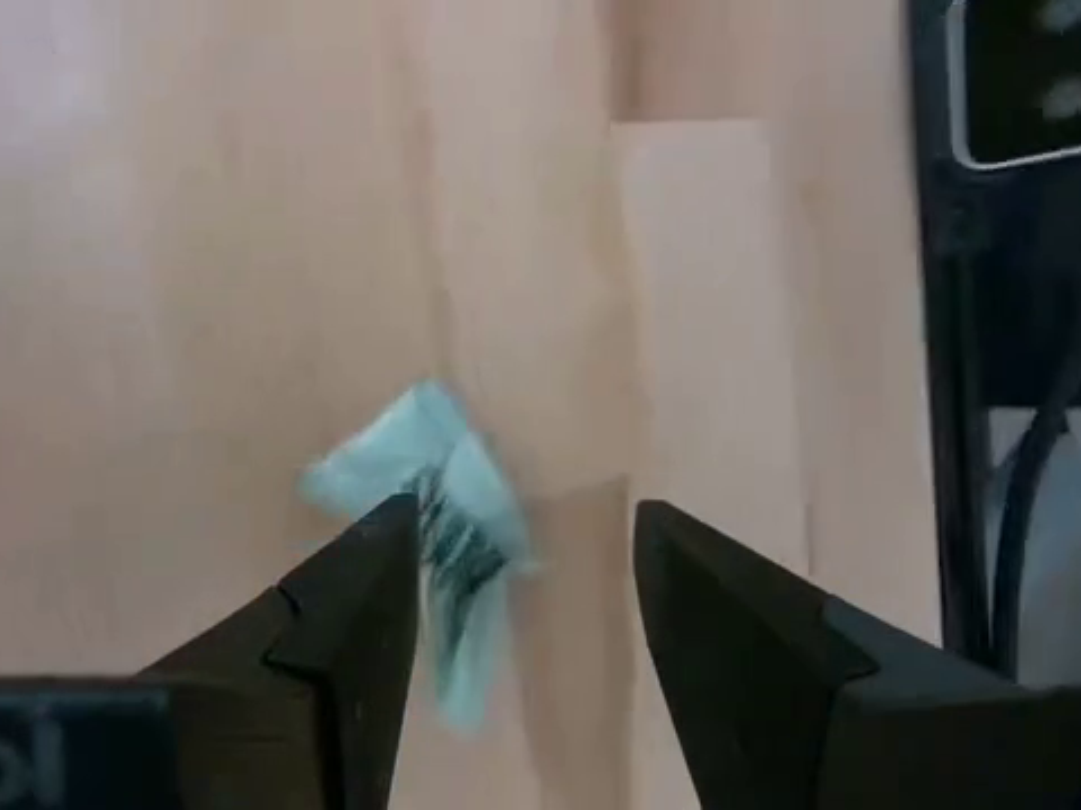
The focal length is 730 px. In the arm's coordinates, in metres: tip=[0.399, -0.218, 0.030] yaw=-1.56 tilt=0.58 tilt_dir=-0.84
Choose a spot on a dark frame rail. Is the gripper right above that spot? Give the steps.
Dark frame rail: pixel (965, 473)
Where the gripper would land: (458, 517)
Offset right in the picture ≈ 0.160 m
Offset up in the picture ≈ 0.003 m
Picture right, in the arm's axes = (cos(yaw), sin(yaw)) = (cos(-1.56), sin(-1.56)) = (0.011, -1.000)
Picture up, in the arm's axes = (-sin(yaw), cos(yaw)) = (1.000, 0.011)
Move = offset right × picture right + offset up × picture up = 0.160 × (0.011, -1.000) + 0.003 × (1.000, 0.011) = (0.005, -0.160) m
Goal = tip + move = (0.399, -0.218) + (0.005, -0.160) = (0.404, -0.378) m
Length of the move = √(0.005² + (-0.160)²) = 0.160 m
Lined up (within 0.02 m)? 0.160 ≥ 0.02, so no
